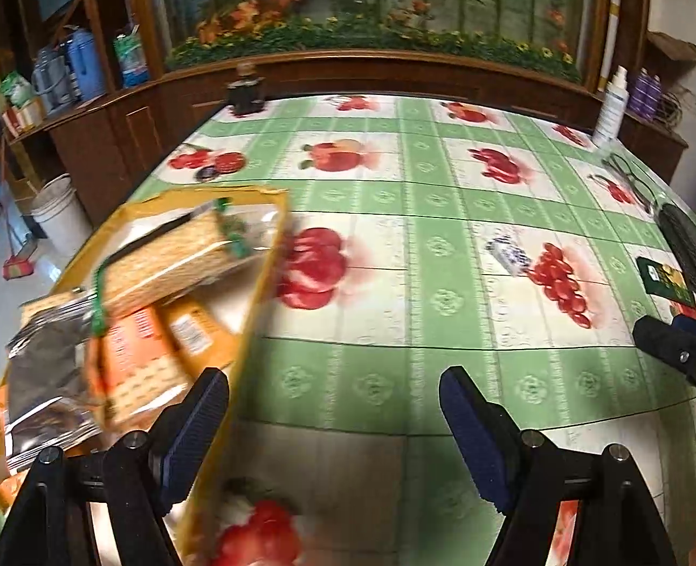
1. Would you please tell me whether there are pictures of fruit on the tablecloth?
Yes, there are.
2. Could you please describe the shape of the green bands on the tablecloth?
They are long strips that cross each other to form a grid.
3. For this image, determine the depth of the dark jar near <244, 93>. Answer in centimeters. Number only.
47.5
4. What's the depth to the cracker pack near <171, 257>? Answer in centimeters. Number only.
17.1
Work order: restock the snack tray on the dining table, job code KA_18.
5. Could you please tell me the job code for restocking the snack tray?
The job code is KA_18.
6. Which object lies further away from the lens, pixel <573, 113> or pixel <386, 298>?
pixel <573, 113>
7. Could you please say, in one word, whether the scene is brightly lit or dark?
Bright
